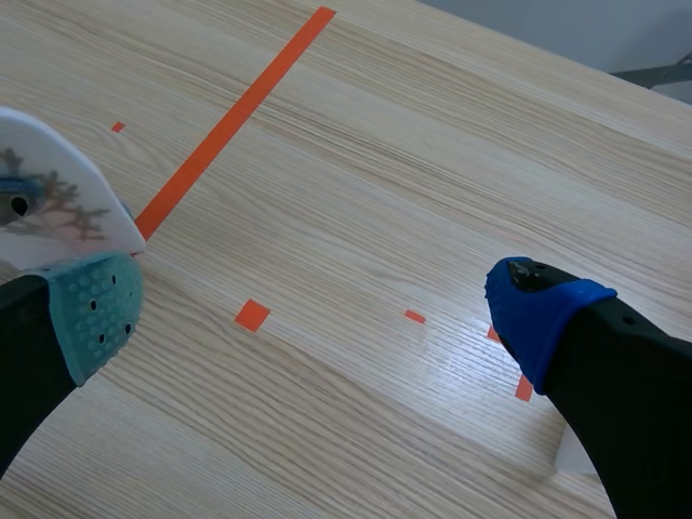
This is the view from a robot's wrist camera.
From where the picture was taken, the spot at pixel <145, 223> is about 33 cm away.
The camera depth at the spot at pixel <532, 494> is 27 cm.
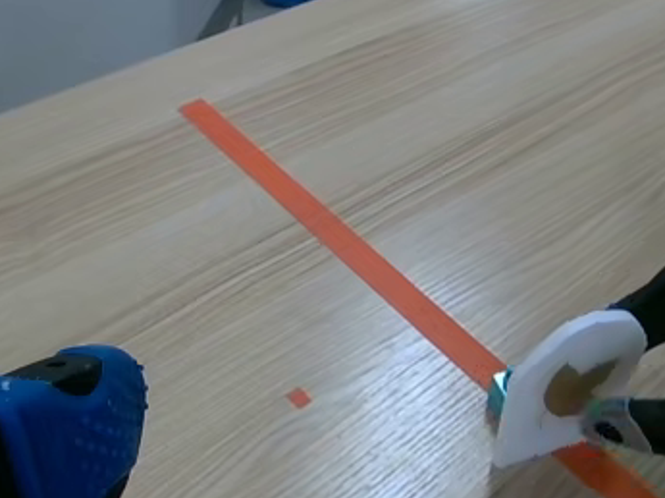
From where the picture was taken, the spot at pixel <552, 99> is about 54 cm away.
The camera depth at the spot at pixel <239, 298> is 40 cm.
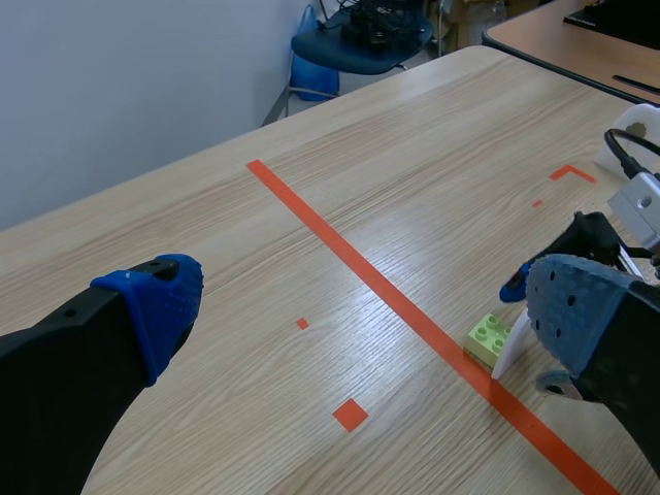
From where the picture was taken, the spot at pixel <68, 368> is about 7 cm away.
The camera depth at the spot at pixel <448, 291> is 38 cm.
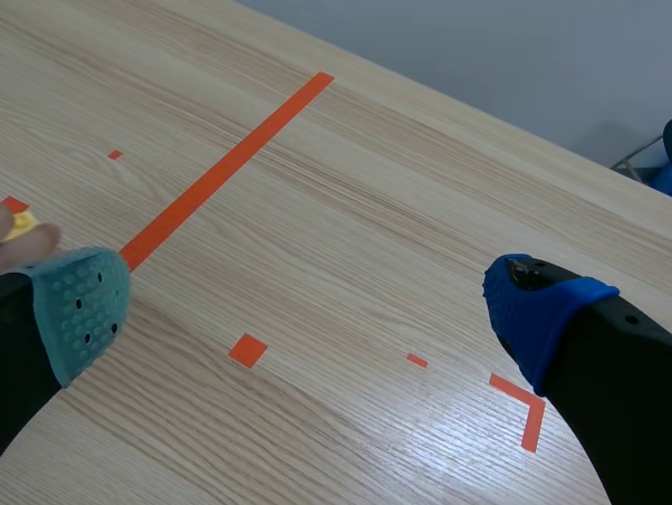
From where the picture was taken, the spot at pixel <607, 172> is about 49 cm away.
The camera depth at the spot at pixel <191, 75> is 46 cm.
